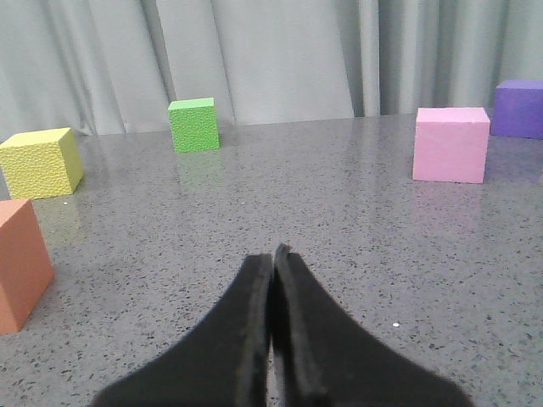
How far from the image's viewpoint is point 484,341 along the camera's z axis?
21.4 cm

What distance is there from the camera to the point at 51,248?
0.346m

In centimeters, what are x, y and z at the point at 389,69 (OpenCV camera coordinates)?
(19.4, -19.0, 68.8)

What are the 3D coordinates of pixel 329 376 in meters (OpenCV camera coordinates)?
(0.008, 0.028, 0.061)

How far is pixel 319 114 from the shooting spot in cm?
68.2

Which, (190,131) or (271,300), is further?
(190,131)

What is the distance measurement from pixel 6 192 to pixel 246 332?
0.507 metres

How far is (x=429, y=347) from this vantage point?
0.701ft

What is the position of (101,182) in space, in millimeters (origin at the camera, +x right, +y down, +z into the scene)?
(-198, -2, 484)

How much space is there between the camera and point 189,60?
643mm

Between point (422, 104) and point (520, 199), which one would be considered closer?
point (520, 199)

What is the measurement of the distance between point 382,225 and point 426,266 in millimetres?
62

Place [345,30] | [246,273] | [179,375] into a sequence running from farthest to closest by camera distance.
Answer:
1. [345,30]
2. [246,273]
3. [179,375]

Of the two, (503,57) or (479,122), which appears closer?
(479,122)

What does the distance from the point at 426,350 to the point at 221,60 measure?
1.784 feet

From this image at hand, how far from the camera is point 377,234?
1.060 ft

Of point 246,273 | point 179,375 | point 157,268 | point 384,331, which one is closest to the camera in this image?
point 179,375

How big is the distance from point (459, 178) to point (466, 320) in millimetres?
201

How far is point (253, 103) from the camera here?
68.7 centimetres

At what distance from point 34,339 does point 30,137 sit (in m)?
0.283

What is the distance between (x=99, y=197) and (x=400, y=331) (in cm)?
34.1

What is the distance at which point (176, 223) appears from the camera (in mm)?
369

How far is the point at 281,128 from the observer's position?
65.2 centimetres
